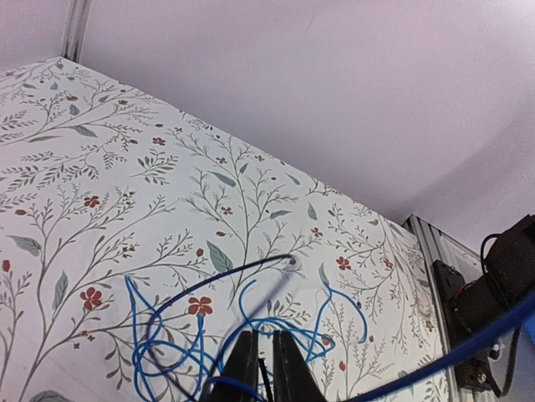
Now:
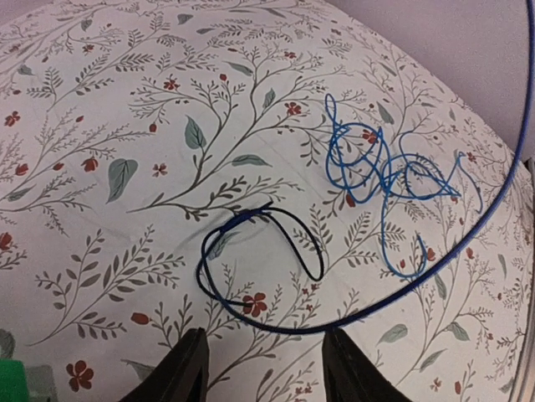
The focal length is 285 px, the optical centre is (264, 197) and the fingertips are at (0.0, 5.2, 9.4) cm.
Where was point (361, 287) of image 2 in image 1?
out of view
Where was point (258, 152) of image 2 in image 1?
[55, 384]
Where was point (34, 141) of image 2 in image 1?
out of view
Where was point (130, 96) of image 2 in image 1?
out of view
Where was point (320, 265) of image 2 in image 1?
out of view
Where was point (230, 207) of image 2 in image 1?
out of view
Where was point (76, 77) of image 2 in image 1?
out of view
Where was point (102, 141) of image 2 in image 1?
out of view
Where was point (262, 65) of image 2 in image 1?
[54, 231]
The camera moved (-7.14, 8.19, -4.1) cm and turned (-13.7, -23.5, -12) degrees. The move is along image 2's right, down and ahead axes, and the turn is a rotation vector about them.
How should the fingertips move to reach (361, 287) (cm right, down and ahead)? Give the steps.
In image 1: out of view, so can't triangulate
Depth by eye ≈ 16.9 cm
Right of the camera ≈ 6.2 cm
Down from the camera ≈ 5.8 cm
From the fingertips = (right, down, depth) − fingertips = (6.2, 5.8, 16.9) − (0.0, 5.2, 9.4) = (6.2, 0.6, 7.5) cm
Between the fingers? no
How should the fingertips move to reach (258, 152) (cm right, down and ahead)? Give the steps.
In image 1: (55, 384)
Lens distortion: too large to triangulate
Depth by eye ≈ 20.3 cm
Right of the camera = (x − centre x) × depth ÷ focal length = (258 − 264) × 20.3 ÷ 285 = -0.4 cm
Down from the camera = (y − centre y) × depth ÷ focal length = (152 − 197) × 20.3 ÷ 285 = -3.2 cm
From the fingertips = (right, down, depth) − fingertips = (-0.4, -3.2, 20.3) − (0.0, 5.2, 9.4) = (-0.4, -8.4, 10.9) cm
Between the fingers? no
